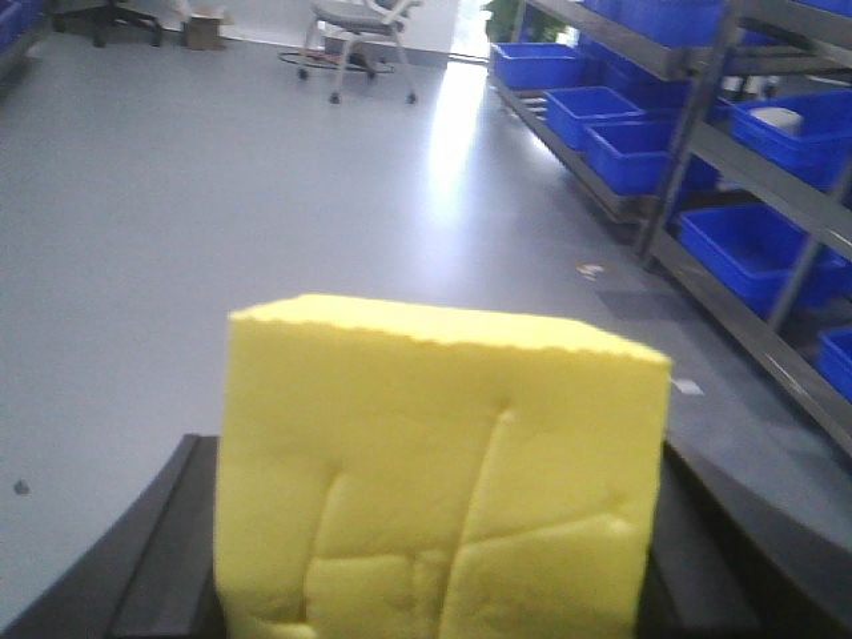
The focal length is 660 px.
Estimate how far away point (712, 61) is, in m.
2.21
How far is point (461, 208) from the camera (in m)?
2.76
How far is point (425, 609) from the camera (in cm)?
8.1
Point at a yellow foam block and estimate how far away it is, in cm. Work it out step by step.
Location: (441, 451)
Edges: (218, 462), (656, 495)
Span in the image = sqrt((656 - 218)**2 + (495 - 462)**2) = 439 px
Actual span ~ 5.3 cm
Depth = focal length * actual span / span in the image = 660 * 5.3 / 439 = 8.0 cm
